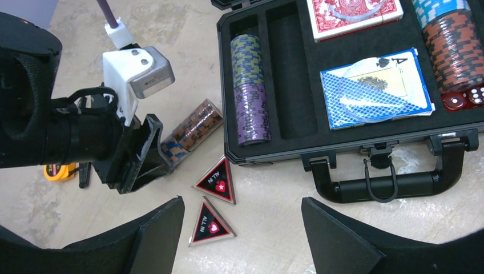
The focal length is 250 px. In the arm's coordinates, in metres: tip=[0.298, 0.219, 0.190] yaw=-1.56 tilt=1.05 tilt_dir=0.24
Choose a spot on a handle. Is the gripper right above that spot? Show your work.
Handle: at (422, 184)
Where the gripper would land: (295, 205)
Gap right in the picture ≈ 0.133 m
Gap up in the picture ≈ 0.019 m
Picture right, in the arm's axes = (cos(yaw), sin(yaw)) = (cos(-1.56), sin(-1.56)) = (0.011, -1.000)
Picture up, in the arm's axes = (-sin(yaw), cos(yaw)) = (1.000, 0.011)
Move = gap right × picture right + gap up × picture up = 0.133 × (0.011, -1.000) + 0.019 × (1.000, 0.011) = (0.020, -0.133) m
Goal = tip + move = (0.298, 0.219) + (0.020, -0.133) = (0.318, 0.086) m
Length of the move = √(0.020² + (-0.133)²) = 0.134 m
Lined up (within 0.02 m)? 0.134 ≥ 0.02, so no
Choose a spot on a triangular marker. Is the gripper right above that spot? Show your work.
Triangular marker: at (212, 229)
Where the gripper would land: (295, 205)
Gap right in the picture ≈ -0.111 m
Gap up in the picture ≈ -0.031 m
Picture right, in the arm's axes = (cos(yaw), sin(yaw)) = (cos(-1.56), sin(-1.56)) = (0.011, -1.000)
Picture up, in the arm's axes = (-sin(yaw), cos(yaw)) = (1.000, 0.011)
Move = gap right × picture right + gap up × picture up = -0.111 × (0.011, -1.000) + (-0.031) × (1.000, 0.011) = (-0.032, 0.111) m
Goal = tip + move = (0.298, 0.219) + (-0.032, 0.111) = (0.266, 0.330) m
Length of the move = √((-0.032)² + 0.111²) = 0.116 m
Lined up (within 0.02 m)? 0.116 ≥ 0.02, so no
